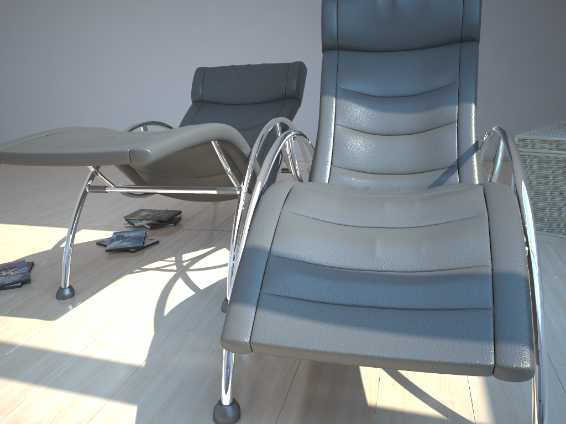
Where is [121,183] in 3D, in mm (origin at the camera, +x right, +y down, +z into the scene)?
(-1465, -263, 4441)

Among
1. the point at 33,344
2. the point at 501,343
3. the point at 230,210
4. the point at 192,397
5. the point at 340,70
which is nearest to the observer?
the point at 501,343

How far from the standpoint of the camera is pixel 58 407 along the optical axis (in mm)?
1393

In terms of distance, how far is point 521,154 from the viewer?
2.57 meters

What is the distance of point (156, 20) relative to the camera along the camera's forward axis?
504 cm

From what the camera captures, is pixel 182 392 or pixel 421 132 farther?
pixel 421 132

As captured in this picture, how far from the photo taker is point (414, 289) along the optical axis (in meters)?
1.08

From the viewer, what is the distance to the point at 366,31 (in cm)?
232

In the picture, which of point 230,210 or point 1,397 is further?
point 230,210

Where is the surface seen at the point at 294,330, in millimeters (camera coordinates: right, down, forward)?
(25, 253, 1039)

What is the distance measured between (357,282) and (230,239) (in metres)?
1.70

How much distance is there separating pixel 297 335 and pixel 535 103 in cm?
420

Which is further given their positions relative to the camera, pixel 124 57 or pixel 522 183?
pixel 124 57

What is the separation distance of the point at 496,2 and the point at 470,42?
2479 mm

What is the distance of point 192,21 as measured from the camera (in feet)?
16.2

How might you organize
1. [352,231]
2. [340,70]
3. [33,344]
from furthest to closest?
1. [340,70]
2. [33,344]
3. [352,231]

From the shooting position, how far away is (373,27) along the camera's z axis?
231 cm

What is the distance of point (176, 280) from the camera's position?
2.23m

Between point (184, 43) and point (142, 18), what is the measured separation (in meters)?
0.52

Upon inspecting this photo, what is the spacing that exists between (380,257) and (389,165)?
0.98m

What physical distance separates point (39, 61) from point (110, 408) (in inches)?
206

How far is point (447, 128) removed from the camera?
2.06 m

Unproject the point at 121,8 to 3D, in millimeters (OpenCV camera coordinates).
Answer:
(-1675, -2124, 5097)
